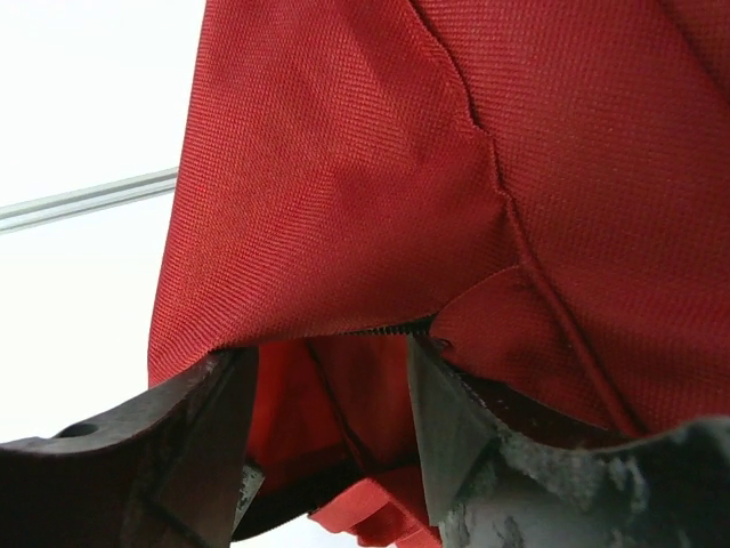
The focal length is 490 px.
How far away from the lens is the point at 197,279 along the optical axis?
0.410 feet

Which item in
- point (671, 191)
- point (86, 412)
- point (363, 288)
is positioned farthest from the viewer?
point (86, 412)

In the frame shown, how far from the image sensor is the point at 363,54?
0.11 meters

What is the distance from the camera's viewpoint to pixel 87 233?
76.3 cm

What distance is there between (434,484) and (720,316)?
6.5 cm

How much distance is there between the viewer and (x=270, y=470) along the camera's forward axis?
0.20 meters

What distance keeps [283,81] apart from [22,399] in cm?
75.2

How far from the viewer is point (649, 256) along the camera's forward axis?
0.10 metres

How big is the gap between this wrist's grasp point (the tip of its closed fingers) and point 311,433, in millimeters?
79

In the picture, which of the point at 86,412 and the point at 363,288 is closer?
the point at 363,288

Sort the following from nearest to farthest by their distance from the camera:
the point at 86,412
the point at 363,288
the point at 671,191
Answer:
the point at 671,191, the point at 363,288, the point at 86,412

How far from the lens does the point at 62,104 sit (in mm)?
581

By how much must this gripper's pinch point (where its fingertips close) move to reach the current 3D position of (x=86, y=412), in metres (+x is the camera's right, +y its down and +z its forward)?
(-0.392, 0.180, 0.531)

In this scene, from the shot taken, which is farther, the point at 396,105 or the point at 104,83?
the point at 104,83

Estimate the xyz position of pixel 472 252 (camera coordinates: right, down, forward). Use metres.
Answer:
(0.024, -0.005, 0.112)

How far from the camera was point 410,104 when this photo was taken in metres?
0.11

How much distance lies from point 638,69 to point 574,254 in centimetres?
3.5

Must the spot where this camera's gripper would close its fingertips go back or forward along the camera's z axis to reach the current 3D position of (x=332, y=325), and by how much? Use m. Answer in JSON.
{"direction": "back", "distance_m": 0.031}

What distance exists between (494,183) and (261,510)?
161mm

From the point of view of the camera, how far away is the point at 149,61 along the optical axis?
0.58 meters

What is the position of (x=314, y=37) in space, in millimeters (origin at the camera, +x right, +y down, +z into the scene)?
(-12, -57, 118)

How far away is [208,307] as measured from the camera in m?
0.12

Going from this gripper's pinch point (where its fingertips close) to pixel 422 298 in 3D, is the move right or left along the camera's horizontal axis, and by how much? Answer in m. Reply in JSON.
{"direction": "right", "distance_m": 0.024}

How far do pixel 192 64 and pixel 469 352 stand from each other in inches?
24.50

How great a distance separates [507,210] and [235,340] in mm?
69

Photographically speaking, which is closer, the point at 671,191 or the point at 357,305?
the point at 671,191

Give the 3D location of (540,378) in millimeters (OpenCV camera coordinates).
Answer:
(38, 23, 109)
